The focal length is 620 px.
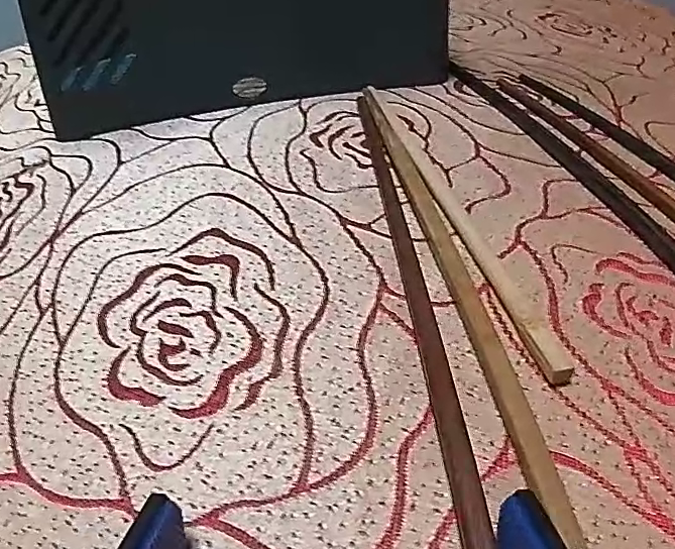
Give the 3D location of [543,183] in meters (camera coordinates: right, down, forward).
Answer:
(0.079, -0.037, 0.230)

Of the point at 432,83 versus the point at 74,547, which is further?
the point at 432,83

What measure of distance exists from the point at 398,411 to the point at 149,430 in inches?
2.41

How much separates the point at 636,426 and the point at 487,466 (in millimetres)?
41

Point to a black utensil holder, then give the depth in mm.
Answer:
[235, 6], 272 mm

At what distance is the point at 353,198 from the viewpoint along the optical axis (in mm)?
225

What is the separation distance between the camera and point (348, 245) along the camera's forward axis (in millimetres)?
201

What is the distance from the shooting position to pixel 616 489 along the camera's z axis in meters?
0.124

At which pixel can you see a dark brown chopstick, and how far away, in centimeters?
(437,369), 15.4 centimeters

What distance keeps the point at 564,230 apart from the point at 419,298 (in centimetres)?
6.6

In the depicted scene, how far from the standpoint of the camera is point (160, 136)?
0.928 feet

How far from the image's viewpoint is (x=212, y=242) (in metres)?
0.208

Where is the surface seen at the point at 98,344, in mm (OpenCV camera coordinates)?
(-69, 19, 171)

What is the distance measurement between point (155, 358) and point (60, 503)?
4.9 centimetres

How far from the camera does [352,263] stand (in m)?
0.193

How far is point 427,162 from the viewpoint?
0.242m

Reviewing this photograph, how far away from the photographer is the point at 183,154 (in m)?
0.264

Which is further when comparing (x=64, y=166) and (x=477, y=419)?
(x=64, y=166)

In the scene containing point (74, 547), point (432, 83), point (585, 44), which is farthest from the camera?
point (585, 44)
